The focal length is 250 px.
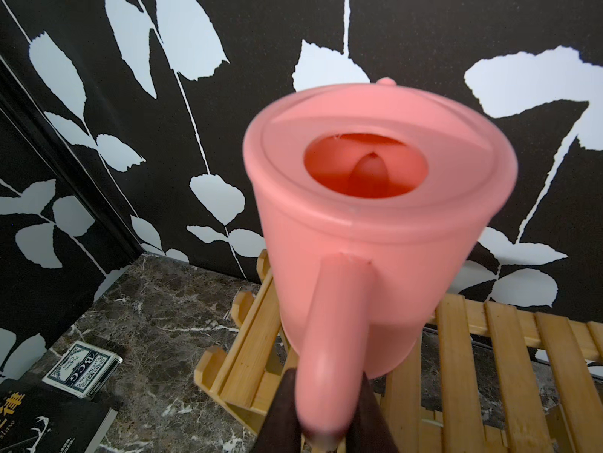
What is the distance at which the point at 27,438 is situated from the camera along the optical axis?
1.272 ft

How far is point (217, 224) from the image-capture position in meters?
0.477

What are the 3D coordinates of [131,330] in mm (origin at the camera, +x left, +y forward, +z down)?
(320, 504, 185)

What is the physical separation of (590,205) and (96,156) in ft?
2.309

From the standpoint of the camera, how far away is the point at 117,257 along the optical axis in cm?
62.4

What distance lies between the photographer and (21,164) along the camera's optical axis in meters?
0.462

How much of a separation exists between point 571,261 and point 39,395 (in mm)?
775

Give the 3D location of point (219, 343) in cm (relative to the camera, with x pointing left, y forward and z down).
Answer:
(14.6, 46.4, 19.7)

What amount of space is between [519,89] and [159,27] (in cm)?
35.7

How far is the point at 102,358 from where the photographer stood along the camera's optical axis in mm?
453

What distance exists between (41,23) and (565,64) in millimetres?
560

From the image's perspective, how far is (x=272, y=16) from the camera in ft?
0.784

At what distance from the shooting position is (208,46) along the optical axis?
0.922ft

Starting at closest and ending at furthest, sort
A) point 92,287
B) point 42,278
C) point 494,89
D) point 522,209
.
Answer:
point 494,89, point 522,209, point 42,278, point 92,287

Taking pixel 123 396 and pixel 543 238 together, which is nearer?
pixel 543 238

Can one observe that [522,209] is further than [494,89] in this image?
Yes

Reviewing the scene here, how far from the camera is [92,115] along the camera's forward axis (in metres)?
0.419
